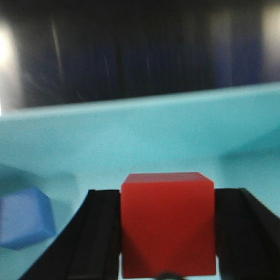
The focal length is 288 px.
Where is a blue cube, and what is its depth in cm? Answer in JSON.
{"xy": [22, 217], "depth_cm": 23.2}
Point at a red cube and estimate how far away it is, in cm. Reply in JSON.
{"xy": [169, 225], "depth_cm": 10.2}
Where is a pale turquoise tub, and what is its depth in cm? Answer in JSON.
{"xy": [154, 134], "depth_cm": 24.2}
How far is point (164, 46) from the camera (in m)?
0.358
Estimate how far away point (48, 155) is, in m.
0.243
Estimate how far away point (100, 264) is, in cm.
7.3
